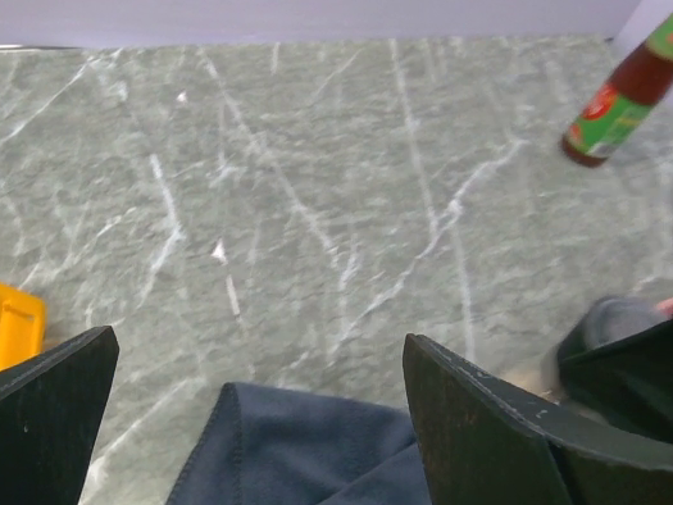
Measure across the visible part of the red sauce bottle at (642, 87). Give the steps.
Real span ≈ 5.1 cm
Edges: (617, 65), (659, 102)
Apparent span = √((659 - 617)² + (102 - 65)²) = 56 px
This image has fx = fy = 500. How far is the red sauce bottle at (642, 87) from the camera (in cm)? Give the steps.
Depth = focal length × real span / apparent span = 500 × 5.1 / 56 = 45.5 cm
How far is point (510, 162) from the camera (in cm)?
52.6
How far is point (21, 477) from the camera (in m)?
0.097
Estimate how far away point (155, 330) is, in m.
0.373
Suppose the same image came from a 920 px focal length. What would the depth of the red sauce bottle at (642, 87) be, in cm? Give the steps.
Depth = focal length × real span / apparent span = 920 × 5.1 / 56 = 83.8 cm
